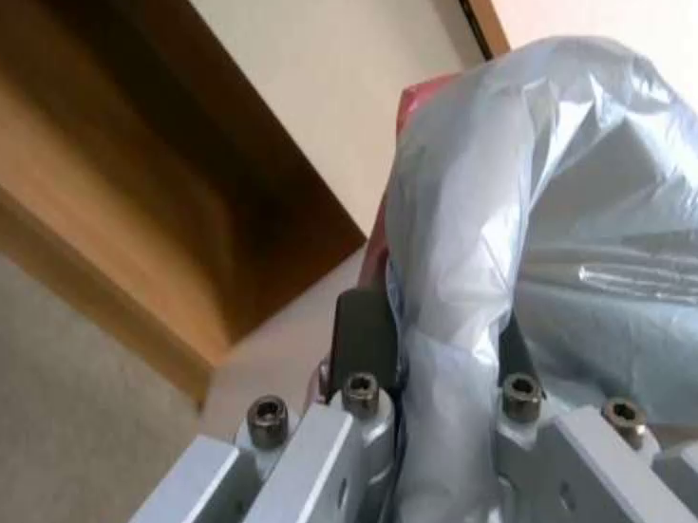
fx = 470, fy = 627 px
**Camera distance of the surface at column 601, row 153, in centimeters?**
about 12.9cm

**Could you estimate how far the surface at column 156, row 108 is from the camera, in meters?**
about 0.585m

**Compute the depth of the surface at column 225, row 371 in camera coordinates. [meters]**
about 0.527m

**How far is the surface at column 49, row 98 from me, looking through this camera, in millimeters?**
about 458mm

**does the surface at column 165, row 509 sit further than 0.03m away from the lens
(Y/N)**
Y

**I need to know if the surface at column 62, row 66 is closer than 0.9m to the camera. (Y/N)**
Y

